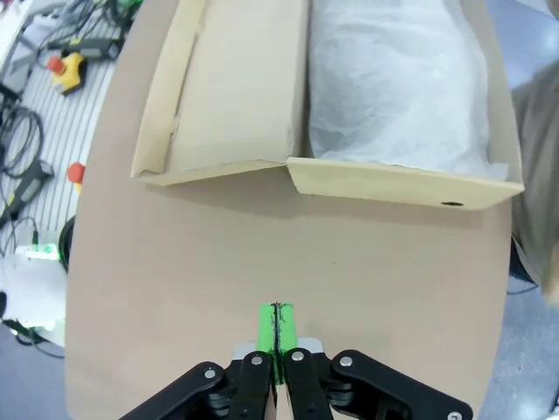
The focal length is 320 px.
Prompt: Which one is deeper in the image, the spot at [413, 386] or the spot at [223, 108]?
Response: spot at [223, 108]

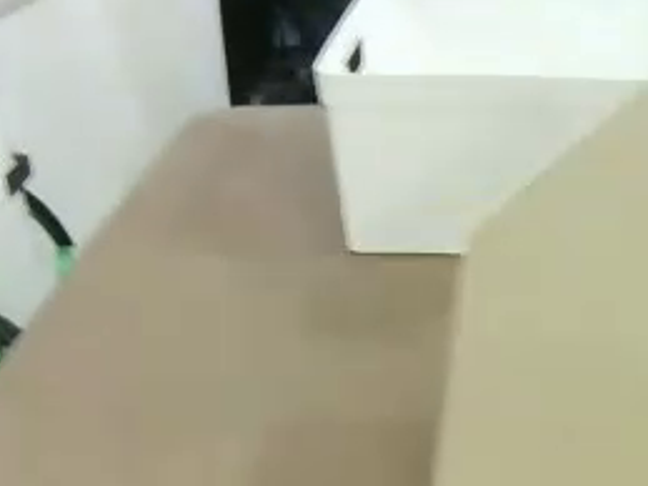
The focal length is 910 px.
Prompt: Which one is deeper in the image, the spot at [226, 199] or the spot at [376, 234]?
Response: spot at [226, 199]

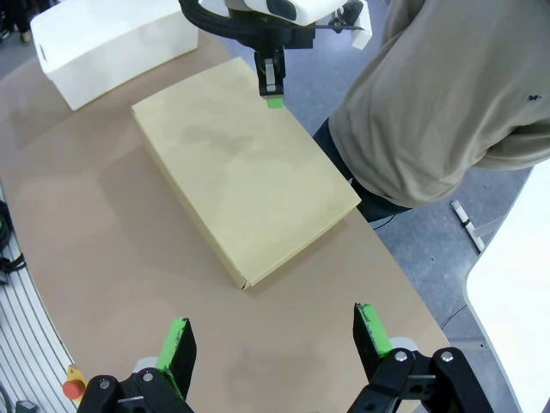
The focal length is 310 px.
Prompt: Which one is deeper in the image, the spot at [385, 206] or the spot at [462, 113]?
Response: spot at [385, 206]

